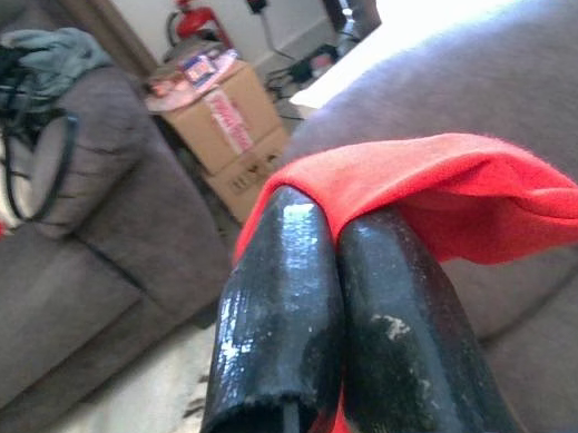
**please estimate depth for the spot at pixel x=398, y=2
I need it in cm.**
That's 104.0 cm.

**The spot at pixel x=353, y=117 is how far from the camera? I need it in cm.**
39.8 cm from the camera.

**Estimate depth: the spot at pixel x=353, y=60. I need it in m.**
Looks like 0.961 m.

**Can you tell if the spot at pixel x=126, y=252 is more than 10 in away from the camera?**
yep

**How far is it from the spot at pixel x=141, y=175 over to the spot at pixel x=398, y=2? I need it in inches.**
Around 27.9 in.

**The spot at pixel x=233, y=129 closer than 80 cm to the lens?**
nope

